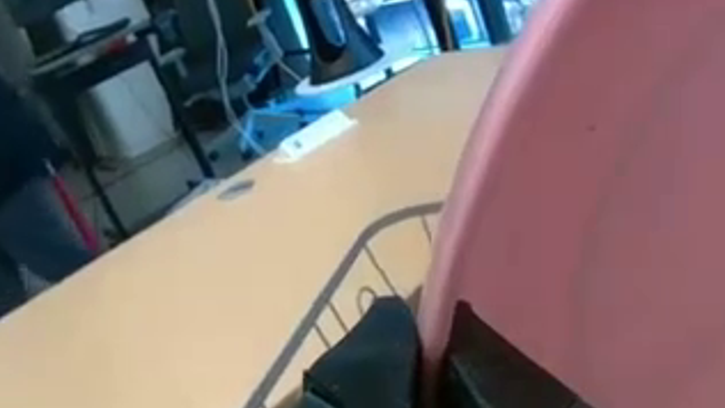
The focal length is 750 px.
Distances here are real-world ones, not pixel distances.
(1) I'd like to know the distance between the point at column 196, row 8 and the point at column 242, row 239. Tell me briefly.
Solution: About 125.6 inches, straight-line.
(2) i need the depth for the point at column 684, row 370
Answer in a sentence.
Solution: The camera is 5.1 inches from the point at column 684, row 370.
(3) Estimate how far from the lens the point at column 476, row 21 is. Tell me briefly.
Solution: Depth: 109.1 inches.
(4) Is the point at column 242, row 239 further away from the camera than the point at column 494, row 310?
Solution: Yes
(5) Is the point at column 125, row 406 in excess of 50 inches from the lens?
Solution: No
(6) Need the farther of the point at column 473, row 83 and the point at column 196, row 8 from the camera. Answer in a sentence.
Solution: The point at column 196, row 8 is farther.
